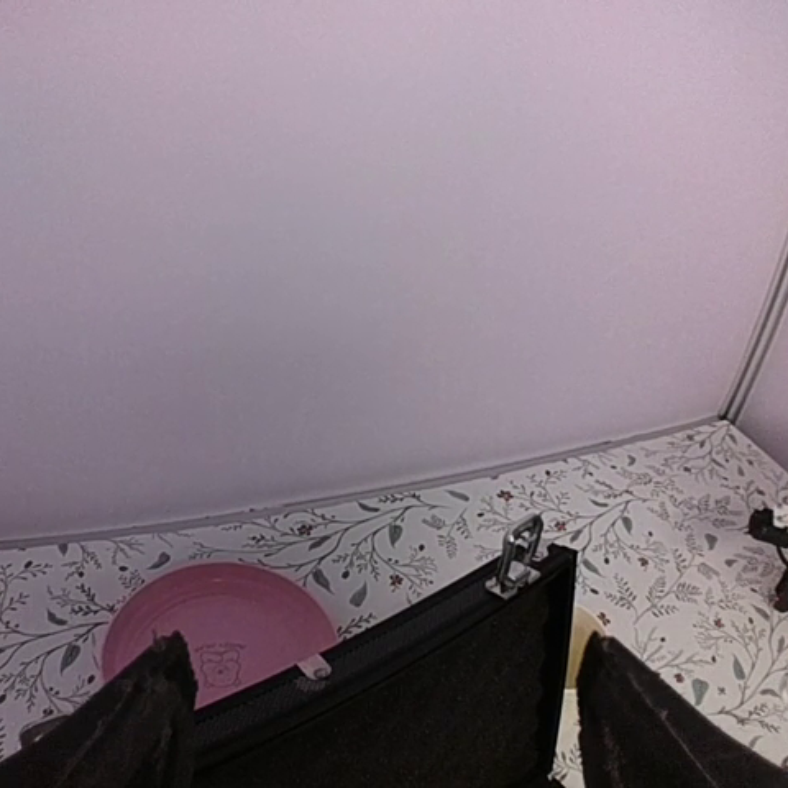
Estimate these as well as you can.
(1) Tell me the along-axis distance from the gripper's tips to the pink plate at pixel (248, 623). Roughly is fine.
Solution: Roughly 10in.
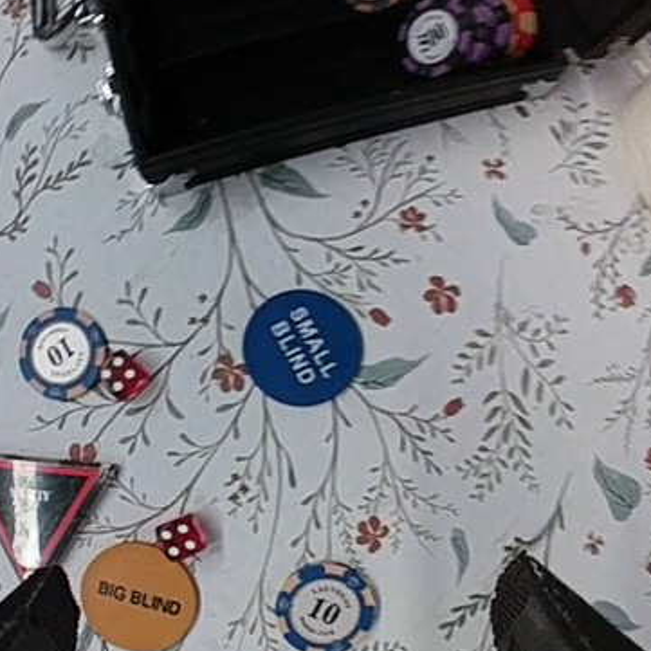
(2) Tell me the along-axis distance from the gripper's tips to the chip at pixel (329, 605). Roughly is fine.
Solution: Roughly 3in.
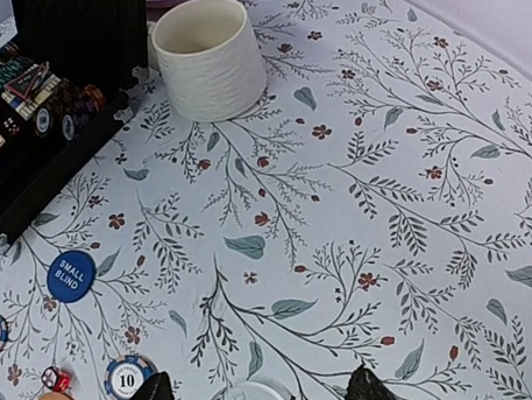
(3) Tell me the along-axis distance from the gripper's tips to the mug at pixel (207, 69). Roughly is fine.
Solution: Roughly 11in.
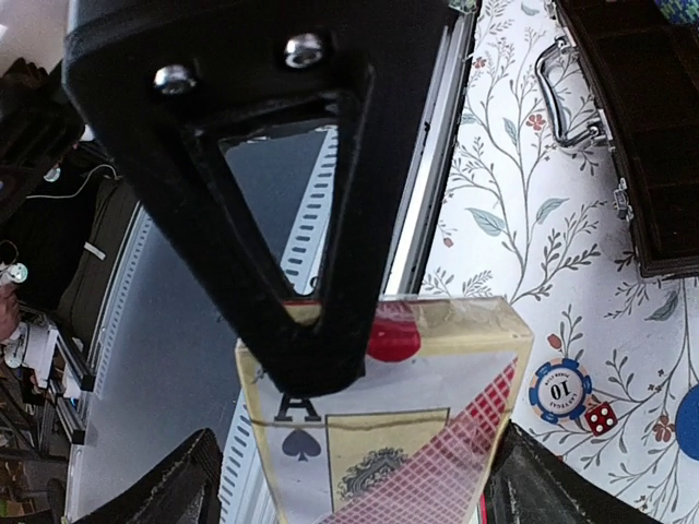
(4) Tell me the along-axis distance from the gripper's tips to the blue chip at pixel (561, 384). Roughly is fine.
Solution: Roughly 3in.
